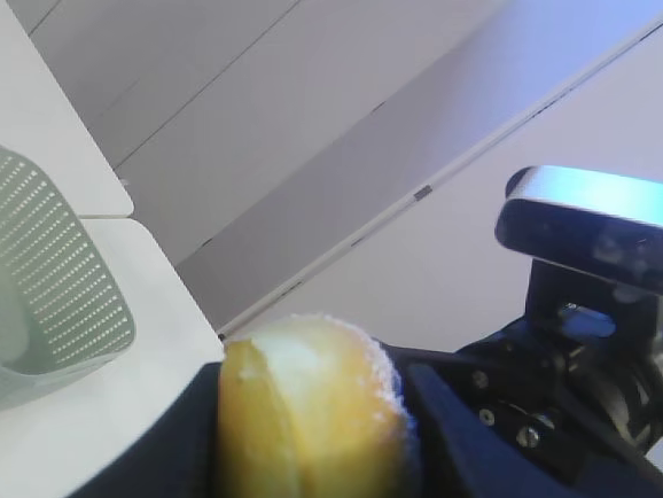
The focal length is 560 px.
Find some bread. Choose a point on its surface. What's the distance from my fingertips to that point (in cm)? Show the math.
Where the fingertips would meet: at (316, 405), depth ≈ 12.0 cm
Bread: at (317, 461), depth ≈ 8.6 cm
Forward = object depth - fingertip depth = 8.6 - 12.0 = -3.4 cm
Right of the fingertips ≈ -0.1 cm
Down from the fingertips ≈ -0.1 cm
Distance = √(forward² + right² + down²) = √((-3.4)² + (-0.1)² + (-0.1)²) = 3.4 cm
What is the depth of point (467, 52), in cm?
146.4
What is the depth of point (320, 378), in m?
0.09
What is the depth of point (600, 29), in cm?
124.7
